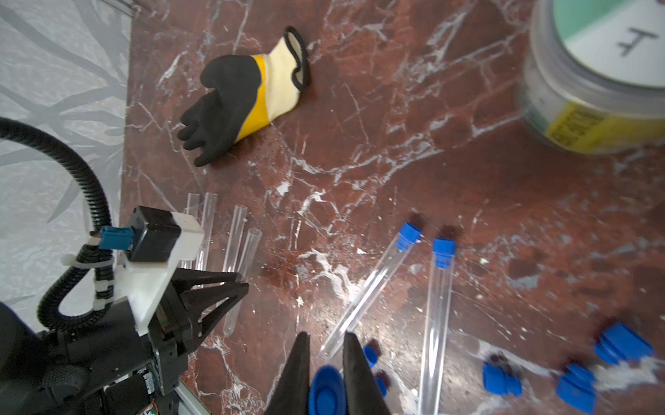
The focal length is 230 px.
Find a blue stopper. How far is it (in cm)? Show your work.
Location: (409, 232)
Endpoints: (399, 249), (414, 226)
Size in pixels = sqrt((414 - 399)^2 + (249 - 226)^2) = 27 px
True size: about 2.2 cm
Depth = focal length * true size / size in pixels = 230 * 2.2 / 27 = 18.7 cm
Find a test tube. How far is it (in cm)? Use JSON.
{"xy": [398, 249], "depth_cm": 20.5}
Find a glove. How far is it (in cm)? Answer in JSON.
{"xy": [259, 84], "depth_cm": 28.4}
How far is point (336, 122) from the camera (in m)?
0.242
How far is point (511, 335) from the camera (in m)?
0.163
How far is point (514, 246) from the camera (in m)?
0.163
